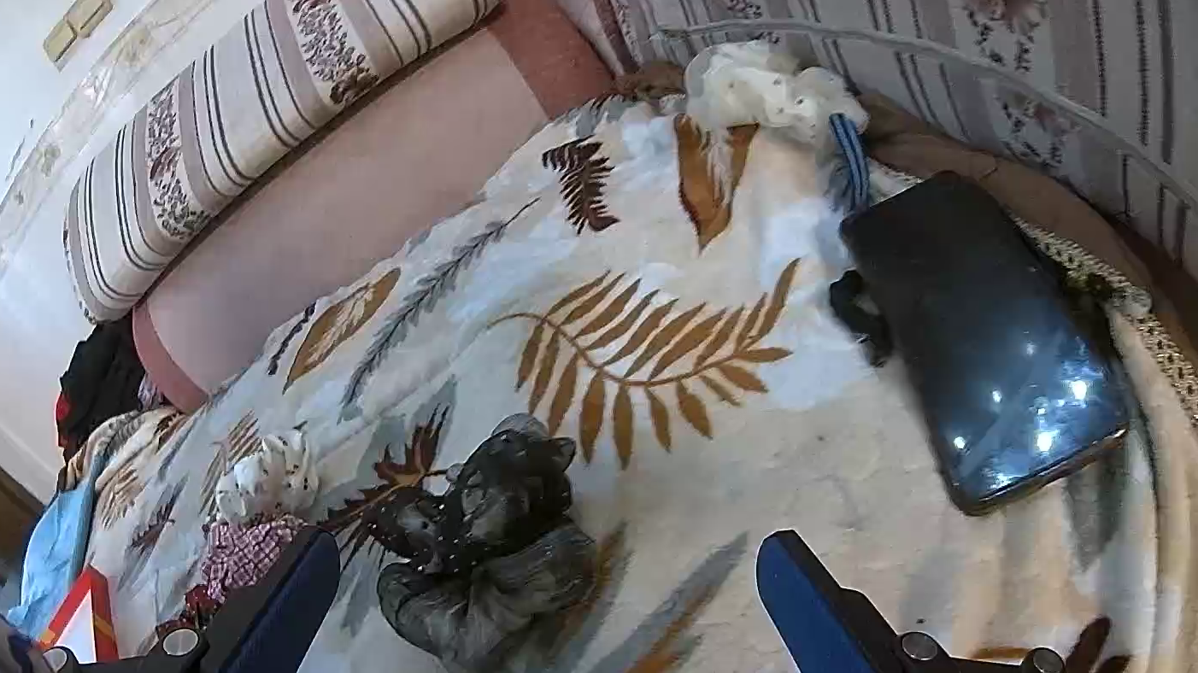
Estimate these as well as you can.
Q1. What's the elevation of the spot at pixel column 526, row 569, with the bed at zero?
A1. about 3 centimetres

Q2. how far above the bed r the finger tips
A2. about 7 centimetres

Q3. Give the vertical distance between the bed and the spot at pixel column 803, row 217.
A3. about 0 centimetres

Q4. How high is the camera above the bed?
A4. about 17 centimetres

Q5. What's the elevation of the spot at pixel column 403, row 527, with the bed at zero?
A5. about 5 centimetres

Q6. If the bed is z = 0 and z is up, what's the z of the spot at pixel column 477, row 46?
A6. about 14 centimetres

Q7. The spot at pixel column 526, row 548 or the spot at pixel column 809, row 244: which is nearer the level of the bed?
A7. the spot at pixel column 809, row 244

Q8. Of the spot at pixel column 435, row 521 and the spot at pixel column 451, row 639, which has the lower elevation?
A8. the spot at pixel column 451, row 639

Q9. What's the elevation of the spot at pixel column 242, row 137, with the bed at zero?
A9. about 23 centimetres

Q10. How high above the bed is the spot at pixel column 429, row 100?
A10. about 11 centimetres

